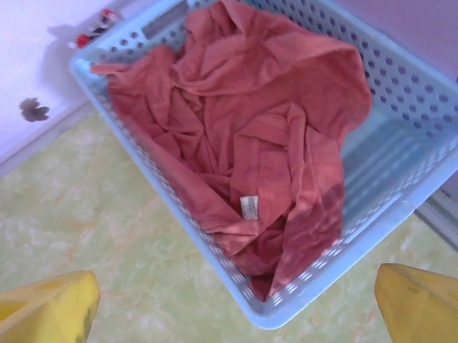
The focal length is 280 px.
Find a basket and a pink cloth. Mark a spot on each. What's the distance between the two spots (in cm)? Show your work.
Basket: at (399, 156), depth ≈ 29.6 cm
Pink cloth: at (245, 113), depth ≈ 33.5 cm
Gap in the image plane ≈ 17.1 cm
Depth gap = 33.5 - 29.6 = 3.9 cm
Distance = √(gap in the image plane² + depth gap²) = √(17.1² + 3.9²) = 17.5 cm
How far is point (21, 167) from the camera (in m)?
0.371
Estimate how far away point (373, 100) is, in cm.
30.6
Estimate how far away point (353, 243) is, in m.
0.203
